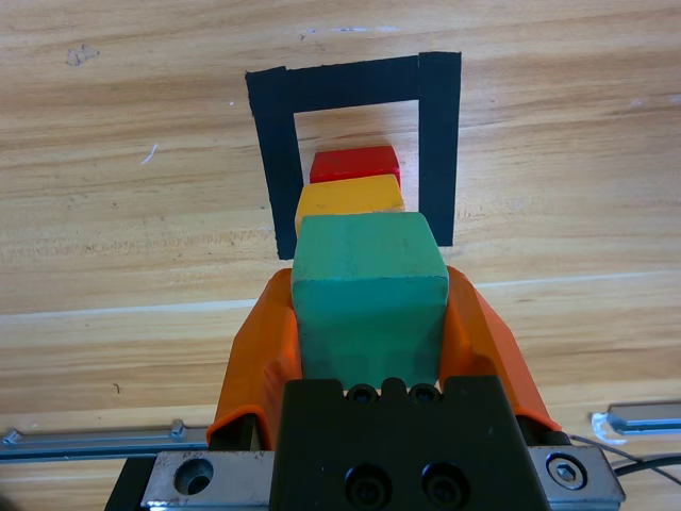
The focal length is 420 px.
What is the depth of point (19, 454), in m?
0.325
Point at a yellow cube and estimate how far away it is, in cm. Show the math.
Pixel: (372, 194)
Edge pixels: (297, 210), (400, 187)
Apparent size = √((400 − 297)² + (210 − 187)²) = 106 px
Actual size ≈ 4.2 cm
Depth = focal length × actual size / apparent size = 420 × 4.2 / 106 = 16.6 cm
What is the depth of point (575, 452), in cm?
6.8
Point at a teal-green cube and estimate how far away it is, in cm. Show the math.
Pixel: (369, 282)
Edge pixels: (293, 302), (447, 297)
Apparent size = √((447 − 293)² + (302 − 297)²) = 154 px
Actual size ≈ 4.0 cm
Depth = focal length × actual size / apparent size = 420 × 4.0 / 154 = 10.9 cm
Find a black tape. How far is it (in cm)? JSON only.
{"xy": [282, 93], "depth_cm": 20.4}
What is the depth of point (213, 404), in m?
0.311
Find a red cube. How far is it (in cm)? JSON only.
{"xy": [348, 164], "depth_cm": 19.5}
